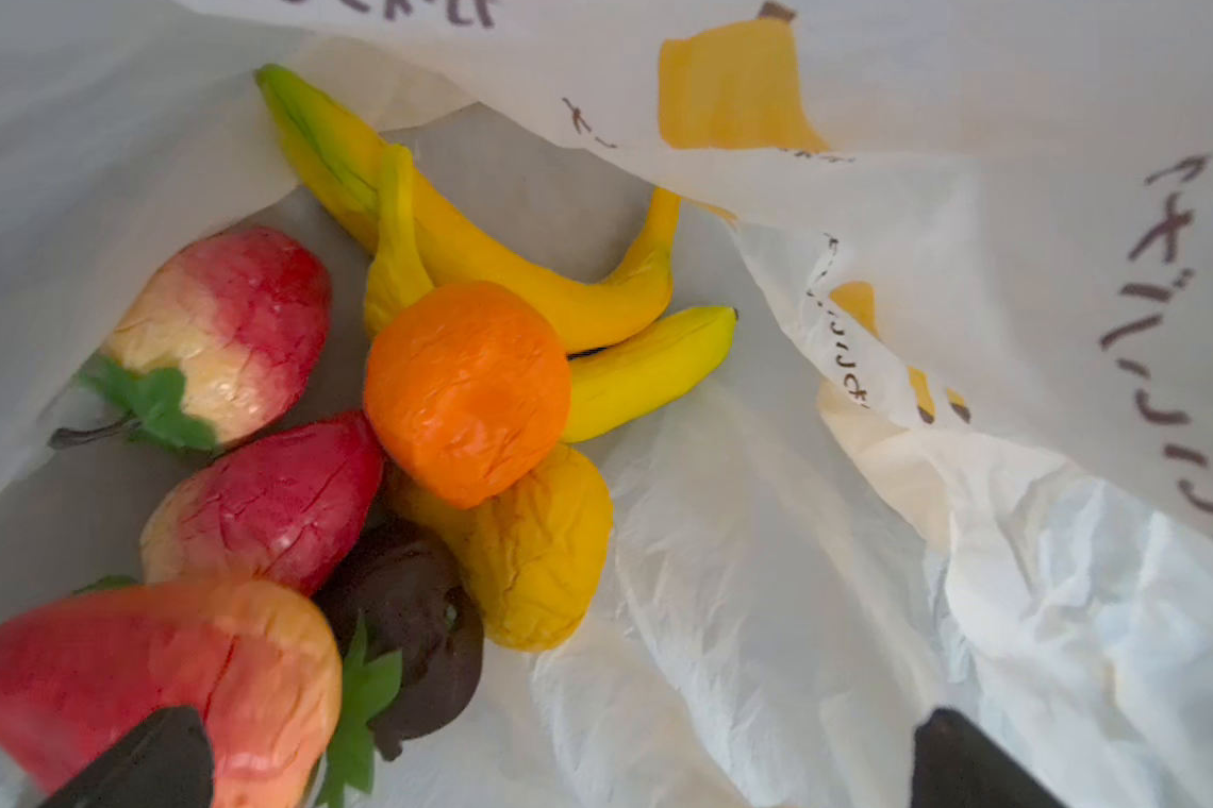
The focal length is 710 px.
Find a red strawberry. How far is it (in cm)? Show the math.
Location: (222, 645)
Edge pixels: (27, 613), (315, 769)
Size in the image = √((315 − 27)² + (769 − 613)²) = 328 px
Real size ≈ 7.3 cm
Depth = focal length × real size ÷ size in the image = 710 × 7.3 ÷ 328 = 15.8 cm
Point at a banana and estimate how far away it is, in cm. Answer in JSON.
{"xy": [655, 366], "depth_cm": 30.1}
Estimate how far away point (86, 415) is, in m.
0.206
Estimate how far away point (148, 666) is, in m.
0.149
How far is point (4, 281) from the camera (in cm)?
19.8
